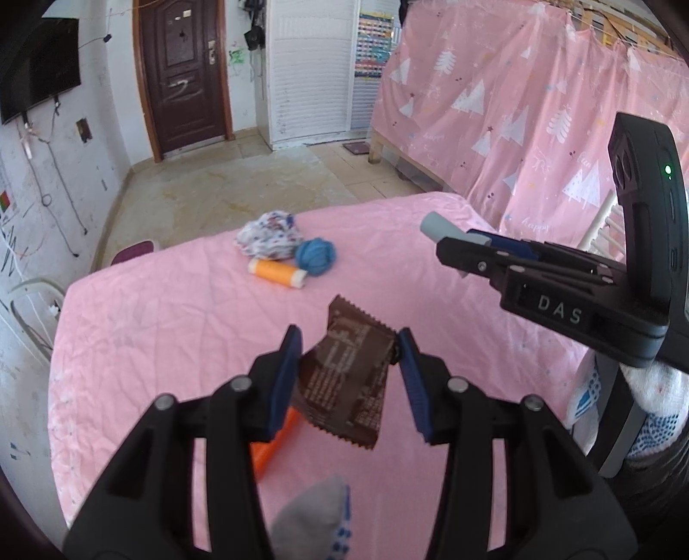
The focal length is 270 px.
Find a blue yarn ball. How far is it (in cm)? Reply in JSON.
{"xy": [316, 256], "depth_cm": 23.6}
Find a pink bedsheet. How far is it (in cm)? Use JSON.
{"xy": [173, 326], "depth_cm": 19.5}
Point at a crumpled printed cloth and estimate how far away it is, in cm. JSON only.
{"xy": [269, 234], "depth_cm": 24.2}
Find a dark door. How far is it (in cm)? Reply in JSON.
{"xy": [184, 74], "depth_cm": 160.2}
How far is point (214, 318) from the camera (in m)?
0.21
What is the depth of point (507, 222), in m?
1.11
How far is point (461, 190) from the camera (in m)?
1.31
